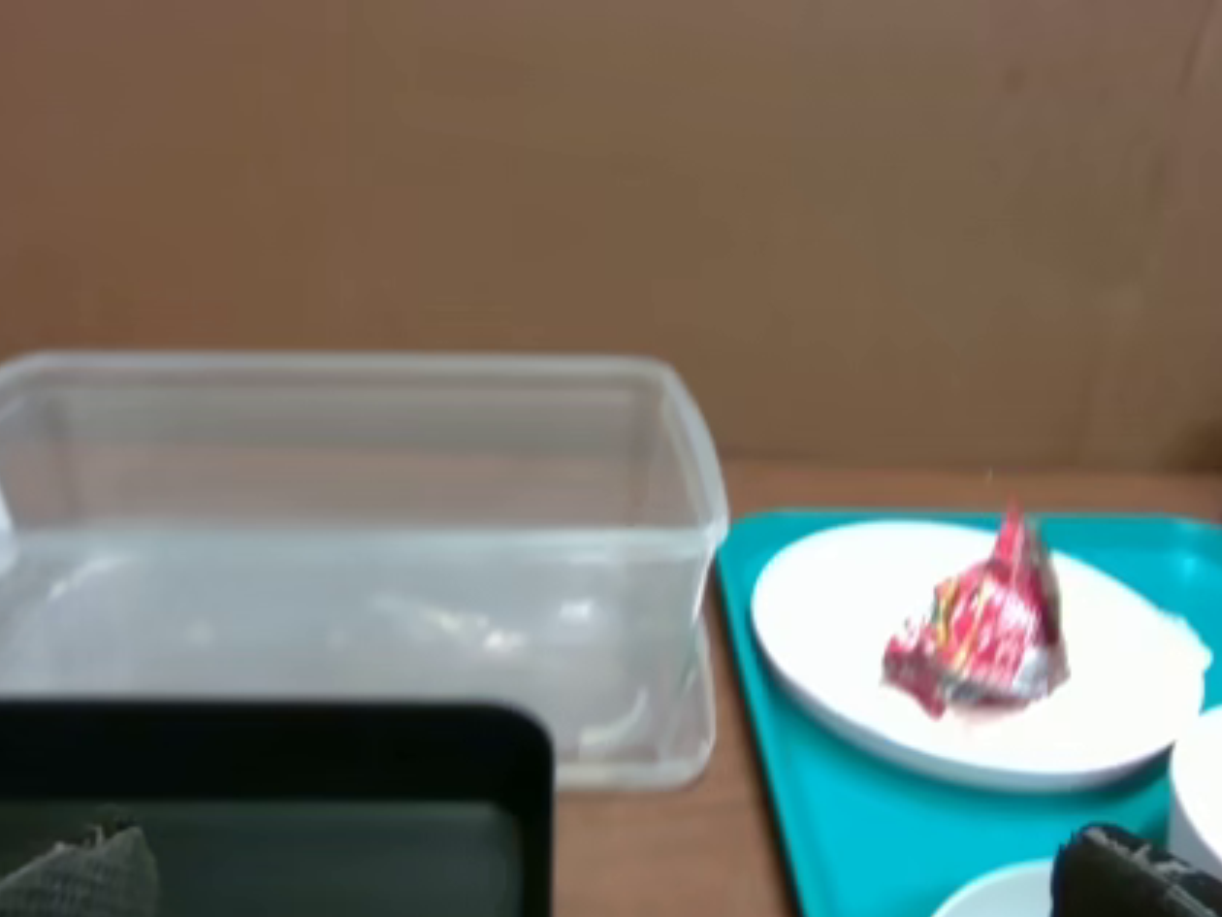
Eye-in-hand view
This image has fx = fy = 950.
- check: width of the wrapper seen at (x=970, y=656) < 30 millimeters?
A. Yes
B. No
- B. No
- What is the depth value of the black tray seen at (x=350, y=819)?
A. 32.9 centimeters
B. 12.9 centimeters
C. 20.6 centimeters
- A. 32.9 centimeters
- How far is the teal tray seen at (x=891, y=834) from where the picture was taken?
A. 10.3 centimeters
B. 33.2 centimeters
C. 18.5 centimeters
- B. 33.2 centimeters
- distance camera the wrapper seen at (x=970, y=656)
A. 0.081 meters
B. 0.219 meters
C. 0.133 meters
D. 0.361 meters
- D. 0.361 meters
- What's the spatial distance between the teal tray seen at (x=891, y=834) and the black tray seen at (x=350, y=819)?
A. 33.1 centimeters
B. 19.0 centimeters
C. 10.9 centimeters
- B. 19.0 centimeters
